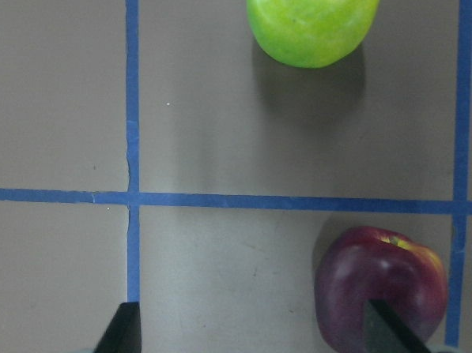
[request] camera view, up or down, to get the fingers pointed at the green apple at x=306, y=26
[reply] up
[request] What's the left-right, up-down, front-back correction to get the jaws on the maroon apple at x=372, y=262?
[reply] 76 mm right / 2 mm up / 55 mm forward
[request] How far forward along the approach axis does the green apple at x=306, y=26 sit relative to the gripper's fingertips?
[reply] 58 mm
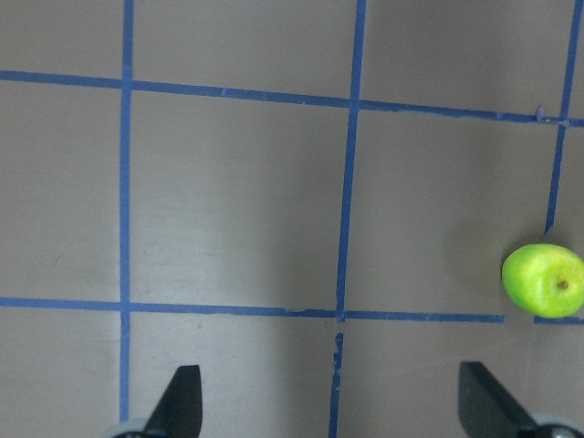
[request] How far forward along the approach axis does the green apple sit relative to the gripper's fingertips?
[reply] 292 mm
